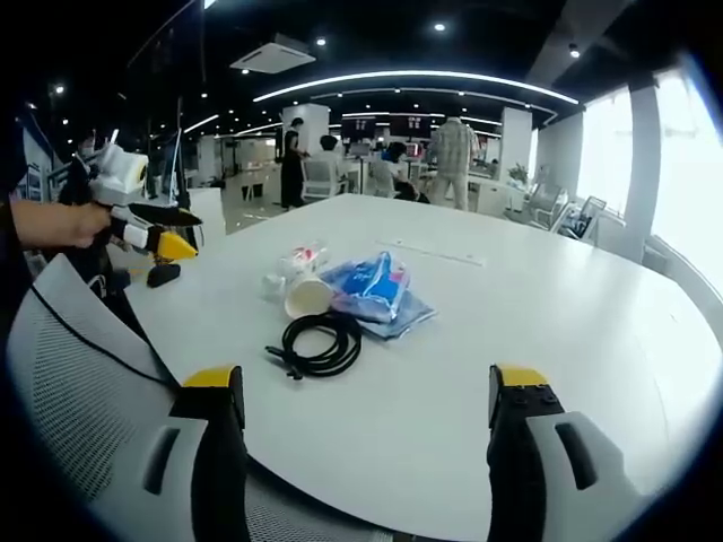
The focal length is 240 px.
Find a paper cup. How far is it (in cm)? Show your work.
Position in the image: (310, 294)
Edges: (284, 301), (331, 291)
Apparent size = √((331 − 284)² + (301 − 291)²) = 48 px
Physical size ≈ 7.4 cm
Depth = focal length × physical size / apparent size = 240 × 7.4 / 48 = 37.0 cm
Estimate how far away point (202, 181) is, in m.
4.67
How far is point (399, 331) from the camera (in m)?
0.31
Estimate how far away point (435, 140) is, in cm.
247.5
